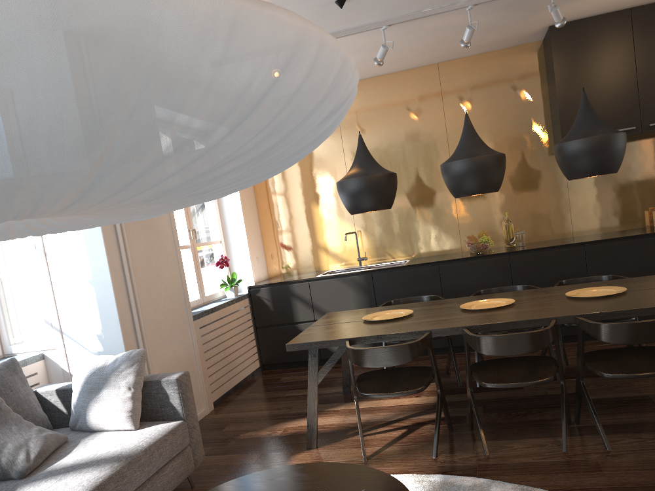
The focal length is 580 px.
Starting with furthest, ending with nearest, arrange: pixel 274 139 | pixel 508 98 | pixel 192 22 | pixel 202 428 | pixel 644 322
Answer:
pixel 508 98 → pixel 202 428 → pixel 644 322 → pixel 274 139 → pixel 192 22

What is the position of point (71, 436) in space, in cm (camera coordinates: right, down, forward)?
(-140, 104, 310)

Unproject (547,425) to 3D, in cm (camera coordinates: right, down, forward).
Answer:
(130, 107, 336)

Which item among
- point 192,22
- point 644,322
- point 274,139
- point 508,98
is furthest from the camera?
point 508,98

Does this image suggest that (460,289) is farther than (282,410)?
Yes

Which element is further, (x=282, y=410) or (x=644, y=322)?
(x=282, y=410)

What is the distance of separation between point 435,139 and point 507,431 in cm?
339

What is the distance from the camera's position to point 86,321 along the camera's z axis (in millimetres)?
3791

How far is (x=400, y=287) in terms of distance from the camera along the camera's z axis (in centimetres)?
543

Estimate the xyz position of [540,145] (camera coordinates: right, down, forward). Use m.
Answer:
(2.07, -0.97, 5.73)

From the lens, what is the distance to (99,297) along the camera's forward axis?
12.3 feet

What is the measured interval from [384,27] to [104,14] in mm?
4156

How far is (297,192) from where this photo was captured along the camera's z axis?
6341mm

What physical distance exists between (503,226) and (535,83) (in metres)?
1.39

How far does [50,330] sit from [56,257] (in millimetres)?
500

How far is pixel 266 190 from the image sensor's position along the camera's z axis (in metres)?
6.42

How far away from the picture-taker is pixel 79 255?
3.76 metres

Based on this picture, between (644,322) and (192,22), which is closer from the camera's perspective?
(192,22)

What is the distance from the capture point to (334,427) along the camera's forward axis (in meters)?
3.87

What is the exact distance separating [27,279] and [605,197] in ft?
67.9

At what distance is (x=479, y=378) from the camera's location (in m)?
3.18

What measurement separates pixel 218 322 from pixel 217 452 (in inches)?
60.0

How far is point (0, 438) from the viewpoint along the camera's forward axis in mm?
2719
